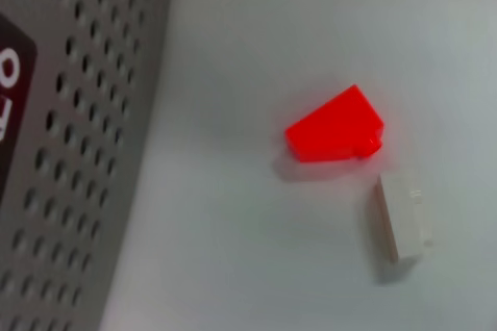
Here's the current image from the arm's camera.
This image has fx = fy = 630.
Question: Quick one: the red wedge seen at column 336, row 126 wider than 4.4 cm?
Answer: no

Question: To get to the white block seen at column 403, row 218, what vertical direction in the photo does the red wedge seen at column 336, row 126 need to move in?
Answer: down

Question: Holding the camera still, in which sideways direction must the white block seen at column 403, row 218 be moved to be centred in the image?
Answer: left

